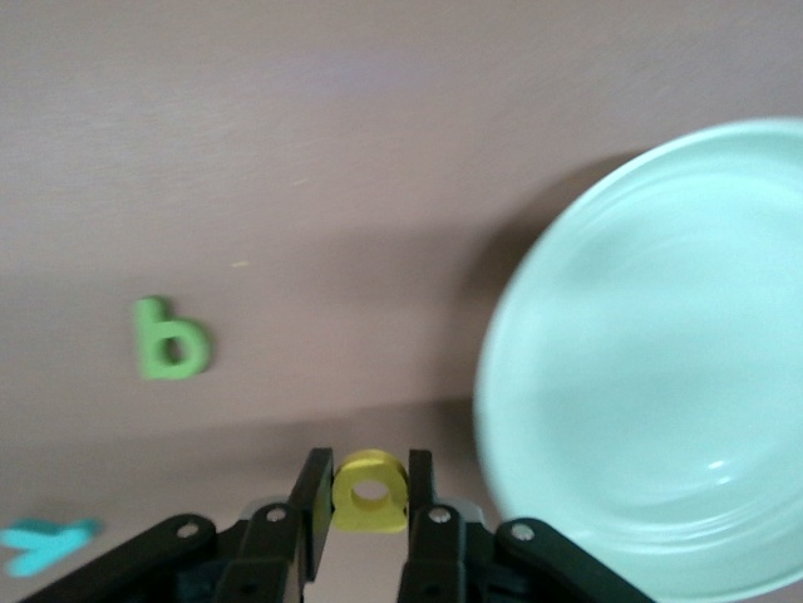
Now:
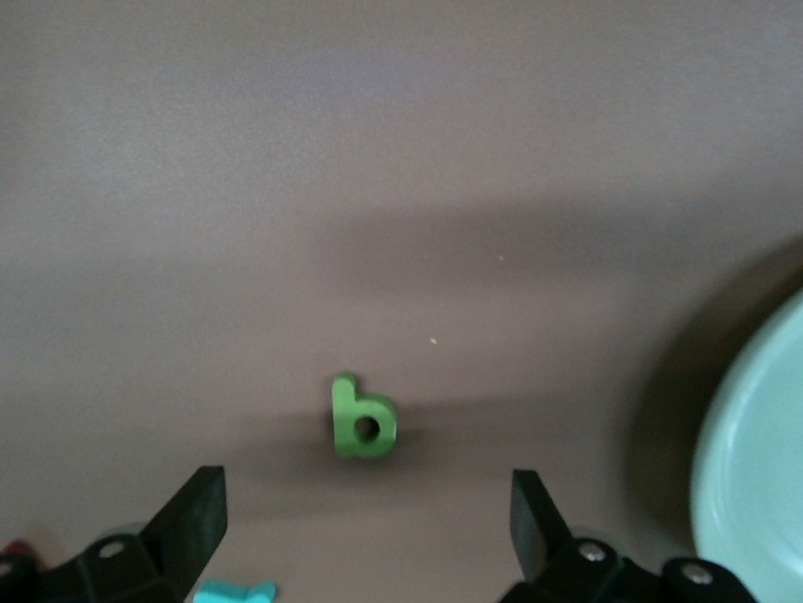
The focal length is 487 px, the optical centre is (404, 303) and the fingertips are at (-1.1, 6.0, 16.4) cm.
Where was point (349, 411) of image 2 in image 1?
[152, 332]
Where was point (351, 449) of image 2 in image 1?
[156, 369]
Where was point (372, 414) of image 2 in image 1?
[177, 335]
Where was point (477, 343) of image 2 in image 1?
[286, 266]
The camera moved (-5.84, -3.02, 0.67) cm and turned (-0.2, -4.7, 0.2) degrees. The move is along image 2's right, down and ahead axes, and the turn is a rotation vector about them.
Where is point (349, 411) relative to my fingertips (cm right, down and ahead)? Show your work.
In image 1: (152, 332)
Lens distortion: small
Corrected for the turn = (152, 332) rotated by (0.2, 4.7, -0.2) degrees = (201, 330)
Parallax in x = 201 − 349 = -148 px
Pixels from centre = 201 − 404 = -203 px
Depth = (focal length × move right − pixels from centre × move ahead) ÷ parallax = (487 × (-5.84) − (-203) × 0.67) ÷ (-148) = (-2844.08 − (-136.01)) ÷ (-148) = -2708.07 ÷ (-148) = 18.3 cm
Right of the camera = (x − centre x) × depth ÷ focal length = (349 − 404) × 18.3 ÷ 487 = -2.1 cm
Down from the camera = (y − centre y) × depth ÷ focal length = (411 − 303) × 18.3 ÷ 487 = 4.1 cm
Offset = (right, down, depth) − fingertips = (-2.1, 4.1, 18.3) − (-1.1, 6.0, 16.4) = (-1.0, -1.9, 1.9) cm
Between the fingers? no
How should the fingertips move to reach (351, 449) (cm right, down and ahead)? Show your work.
In image 1: (156, 369)
Lens distortion: small
Corrected for the turn = (156, 369) rotated by (0.2, 4.7, -0.2) degrees = (205, 366)
Parallax in x = 205 − 351 = -146 px
Pixels from centre = 205 − 404 = -199 px
Depth = (focal length × move right − pixels from centre × move ahead) ÷ parallax = (487 × (-5.84) − (-199) × 0.67) ÷ (-146) = (-2844.08 − (-133.33)) ÷ (-146) = -2710.75 ÷ (-146) = 18.6 cm
Right of the camera = (x − centre x) × depth ÷ focal length = (351 − 404) × 18.6 ÷ 487 = -2.0 cm
Down from the camera = (y − centre y) × depth ÷ focal length = (449 − 303) × 18.6 ÷ 487 = 5.6 cm
Offset = (right, down, depth) − fingertips = (-2.0, 5.6, 18.6) − (-1.1, 6.0, 16.4) = (-0.9, -0.4, 2.2) cm
Between the fingers? no
